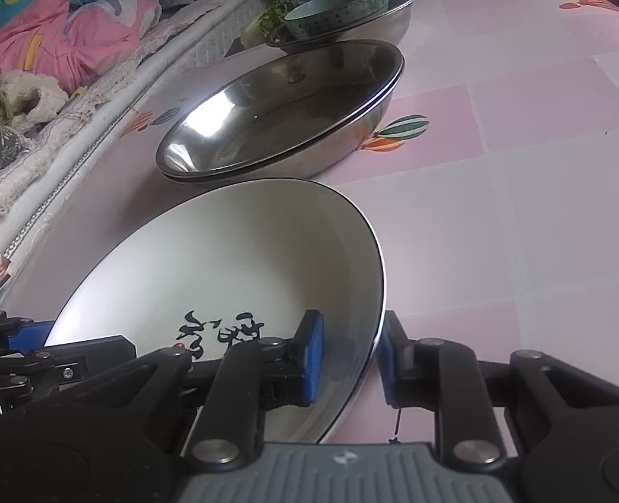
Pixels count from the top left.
Q1. How far apart, point to point, are the white plate near [221, 265] and the surface at [310, 130]? I need it in inches. No need to be exact. Answer in a sentence.
A1. It's about 6 in.

Q2. Which is at less depth: the white plate near [221, 265] or the surface at [26, 177]? Answer in a sentence.
A2. That's the white plate near [221, 265].

Q3. Give the depth of the surface at [450, 229] relative to the camera. I need it in inches. No need to be exact. Tell me briefly.
A3. Estimated at 8 in.

Q4. I need to know which of the surface at [160, 24] and the surface at [70, 91] is farther from the camera. Answer in a sentence.
A4. The surface at [160, 24], it's more distant.

